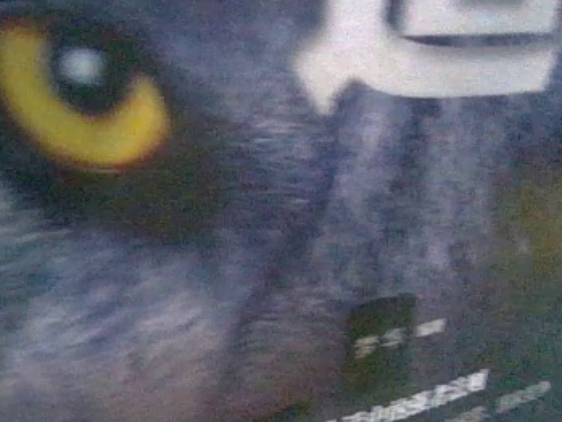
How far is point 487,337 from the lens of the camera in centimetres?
11.6

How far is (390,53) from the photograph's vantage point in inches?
3.32

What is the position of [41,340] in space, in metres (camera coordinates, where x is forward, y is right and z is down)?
(0.073, -0.029, 0.016)

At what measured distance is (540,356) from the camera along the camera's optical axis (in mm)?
127

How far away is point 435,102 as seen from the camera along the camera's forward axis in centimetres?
9.1

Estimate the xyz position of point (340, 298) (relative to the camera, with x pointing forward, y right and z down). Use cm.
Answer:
(9.5, 0.9, 1.3)

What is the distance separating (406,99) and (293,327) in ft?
0.12

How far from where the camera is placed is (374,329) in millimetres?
100

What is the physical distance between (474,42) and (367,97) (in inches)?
0.72

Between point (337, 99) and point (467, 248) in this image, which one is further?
point (467, 248)

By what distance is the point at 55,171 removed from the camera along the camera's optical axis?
0.220ft

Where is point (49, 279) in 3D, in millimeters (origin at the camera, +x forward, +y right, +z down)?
(71, -27, 8)

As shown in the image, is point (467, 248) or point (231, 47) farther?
point (467, 248)

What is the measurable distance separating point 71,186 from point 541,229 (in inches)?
3.21

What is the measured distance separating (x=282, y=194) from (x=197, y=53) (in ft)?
0.07

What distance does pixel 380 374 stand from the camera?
10.5cm

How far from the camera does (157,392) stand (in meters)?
0.08

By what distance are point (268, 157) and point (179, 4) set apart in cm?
2.2

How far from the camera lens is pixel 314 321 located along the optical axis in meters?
0.09

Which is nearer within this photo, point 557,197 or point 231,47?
point 231,47
